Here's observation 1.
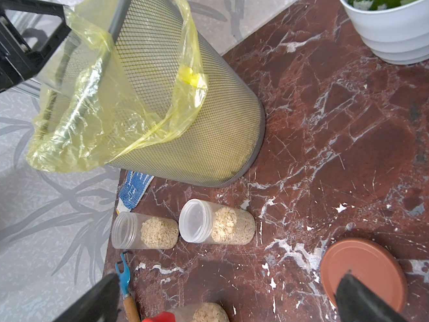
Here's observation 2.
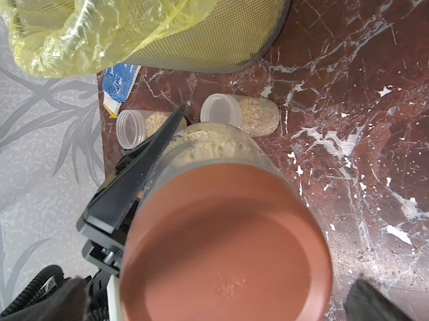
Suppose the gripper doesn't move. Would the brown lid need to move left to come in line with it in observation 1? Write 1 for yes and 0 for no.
1
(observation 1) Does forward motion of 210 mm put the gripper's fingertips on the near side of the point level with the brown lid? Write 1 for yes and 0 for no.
0
